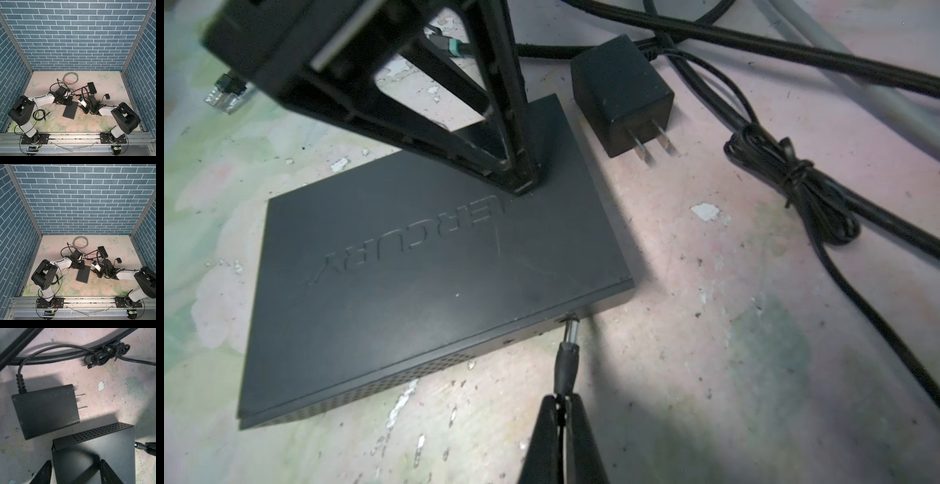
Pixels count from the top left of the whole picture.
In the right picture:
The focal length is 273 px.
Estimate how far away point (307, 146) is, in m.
0.189
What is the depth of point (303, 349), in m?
0.111
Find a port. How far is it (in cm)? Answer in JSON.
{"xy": [563, 319], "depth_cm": 11.1}
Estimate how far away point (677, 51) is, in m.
0.158
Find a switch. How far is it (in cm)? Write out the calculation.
Pixel: (433, 258)
Edge pixels: (250, 324), (598, 193)
Size in pixels = √((598 - 250)² + (324 - 193)²) = 372 px
Real size ≈ 16.1 cm
Depth = focal length × real size / size in pixels = 273 × 16.1 / 372 = 11.8 cm
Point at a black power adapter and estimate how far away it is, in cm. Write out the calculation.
Pixel: (622, 94)
Edge pixels: (593, 47), (650, 139)
Size in pixels = √((650 - 593)² + (139 - 47)²) = 108 px
Real size ≈ 5.5 cm
Depth = focal length × real size / size in pixels = 273 × 5.5 / 108 = 13.9 cm
